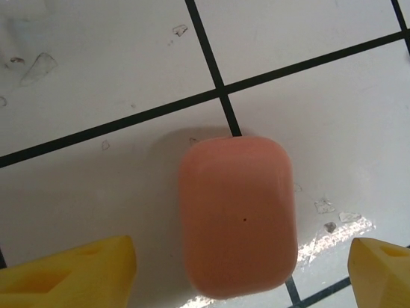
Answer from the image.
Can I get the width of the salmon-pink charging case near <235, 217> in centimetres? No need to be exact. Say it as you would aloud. Four centimetres.
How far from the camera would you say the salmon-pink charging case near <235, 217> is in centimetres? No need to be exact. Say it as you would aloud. Ten centimetres.
